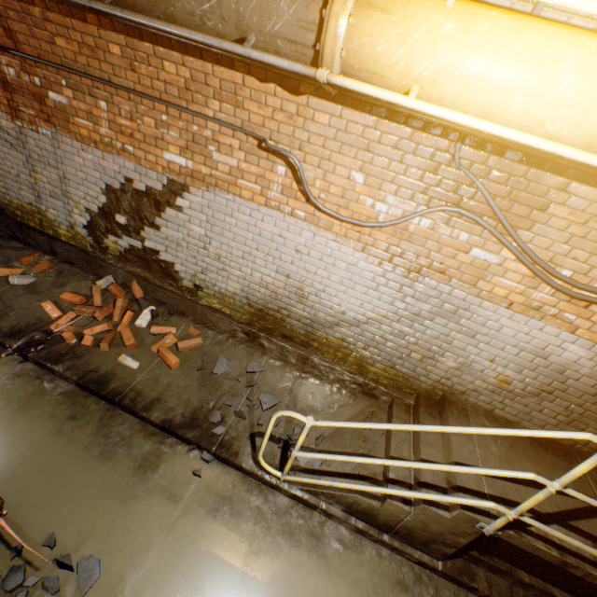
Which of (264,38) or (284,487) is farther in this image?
(284,487)

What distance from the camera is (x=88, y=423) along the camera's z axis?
127 inches

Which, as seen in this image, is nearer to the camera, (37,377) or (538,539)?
(538,539)

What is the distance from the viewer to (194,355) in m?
4.01

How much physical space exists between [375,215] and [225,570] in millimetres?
3475

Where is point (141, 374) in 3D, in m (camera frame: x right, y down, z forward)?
(-1.96, 0.95, 3.71)

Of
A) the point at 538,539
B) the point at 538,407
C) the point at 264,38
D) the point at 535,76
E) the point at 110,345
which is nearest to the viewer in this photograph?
the point at 535,76

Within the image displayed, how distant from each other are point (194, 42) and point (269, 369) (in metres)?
3.39

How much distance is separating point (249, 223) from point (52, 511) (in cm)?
325

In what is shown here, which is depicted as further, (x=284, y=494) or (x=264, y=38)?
(x=284, y=494)

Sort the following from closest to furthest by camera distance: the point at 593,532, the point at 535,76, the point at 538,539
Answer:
the point at 535,76 → the point at 538,539 → the point at 593,532

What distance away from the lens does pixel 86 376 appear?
3.52 metres

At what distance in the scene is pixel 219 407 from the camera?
11.9 ft

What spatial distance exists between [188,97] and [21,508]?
400 centimetres

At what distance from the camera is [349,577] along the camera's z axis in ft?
9.00

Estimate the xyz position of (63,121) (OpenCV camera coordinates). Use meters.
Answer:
(-2.85, -2.14, 3.62)

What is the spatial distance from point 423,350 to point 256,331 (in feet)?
7.00

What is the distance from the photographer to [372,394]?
3.93 metres

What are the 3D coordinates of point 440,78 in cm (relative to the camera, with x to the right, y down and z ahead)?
(74, -114, 155)

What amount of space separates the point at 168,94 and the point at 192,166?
0.68 metres

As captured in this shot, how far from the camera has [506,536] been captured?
2.51 metres

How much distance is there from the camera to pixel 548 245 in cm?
260

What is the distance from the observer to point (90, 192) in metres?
4.02
